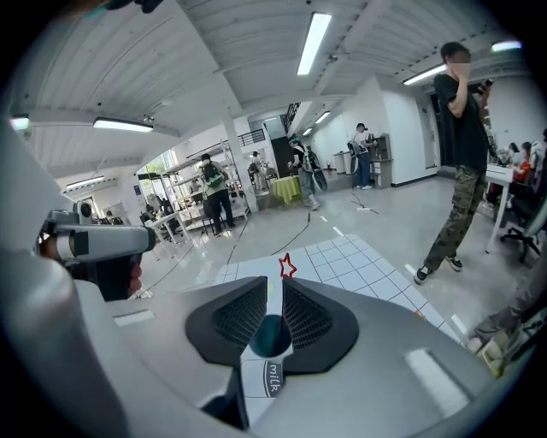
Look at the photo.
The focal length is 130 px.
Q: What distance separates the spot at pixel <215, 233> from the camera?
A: around 2.83 m
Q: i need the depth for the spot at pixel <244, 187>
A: around 3.31 m
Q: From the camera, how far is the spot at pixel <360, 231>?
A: around 1.52 m
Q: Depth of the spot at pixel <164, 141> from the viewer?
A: around 2.71 m
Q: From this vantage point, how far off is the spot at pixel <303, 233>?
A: around 1.89 m
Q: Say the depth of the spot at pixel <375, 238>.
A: around 1.30 m
